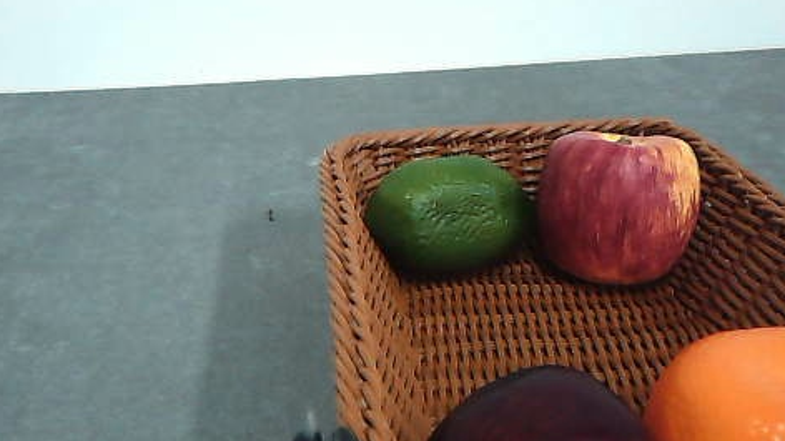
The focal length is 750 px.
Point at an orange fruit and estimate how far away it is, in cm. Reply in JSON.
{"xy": [744, 413], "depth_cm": 21.2}
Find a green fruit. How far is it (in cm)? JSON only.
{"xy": [448, 213], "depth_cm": 35.3}
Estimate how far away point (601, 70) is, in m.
0.706
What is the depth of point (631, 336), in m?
0.336
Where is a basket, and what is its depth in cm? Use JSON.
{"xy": [418, 343], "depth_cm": 33.8}
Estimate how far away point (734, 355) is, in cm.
23.0
